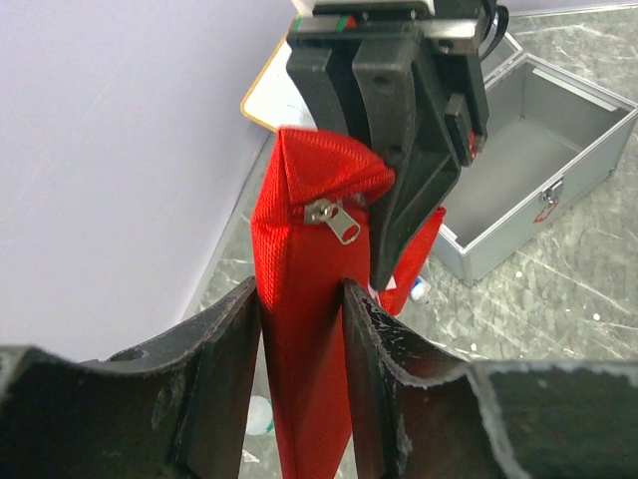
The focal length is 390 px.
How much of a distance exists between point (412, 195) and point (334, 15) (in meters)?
0.09

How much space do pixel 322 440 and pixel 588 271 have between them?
1.496 ft

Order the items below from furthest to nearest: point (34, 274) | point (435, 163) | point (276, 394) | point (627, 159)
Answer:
1. point (627, 159)
2. point (34, 274)
3. point (435, 163)
4. point (276, 394)

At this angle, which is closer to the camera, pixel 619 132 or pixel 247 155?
pixel 619 132

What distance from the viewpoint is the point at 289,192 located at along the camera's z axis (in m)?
0.11

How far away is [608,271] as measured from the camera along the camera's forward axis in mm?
465

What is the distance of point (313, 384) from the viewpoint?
0.15 m

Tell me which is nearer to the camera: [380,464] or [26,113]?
[380,464]

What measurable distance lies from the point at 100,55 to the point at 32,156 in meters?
0.16

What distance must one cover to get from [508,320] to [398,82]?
17.06 inches

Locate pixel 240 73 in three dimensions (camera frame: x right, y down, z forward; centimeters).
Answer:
(-14.3, -31.2, 71.8)

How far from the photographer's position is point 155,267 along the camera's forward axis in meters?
0.64

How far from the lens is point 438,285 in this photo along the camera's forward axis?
53.9 centimetres

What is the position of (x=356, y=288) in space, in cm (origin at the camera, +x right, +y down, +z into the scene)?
(1.3, 1.6, 13.7)

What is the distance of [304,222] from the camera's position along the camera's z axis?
12.1 cm

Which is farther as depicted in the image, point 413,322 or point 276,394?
point 413,322

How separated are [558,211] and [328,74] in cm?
46.0

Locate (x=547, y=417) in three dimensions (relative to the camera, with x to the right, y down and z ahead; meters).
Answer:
(0.019, 0.015, 0.032)

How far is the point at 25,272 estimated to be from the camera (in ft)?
1.54

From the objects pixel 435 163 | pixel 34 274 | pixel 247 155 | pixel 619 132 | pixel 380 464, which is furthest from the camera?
pixel 247 155

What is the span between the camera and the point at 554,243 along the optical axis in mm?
503

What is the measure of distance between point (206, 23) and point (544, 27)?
57.0 cm

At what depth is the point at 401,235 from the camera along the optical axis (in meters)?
0.21
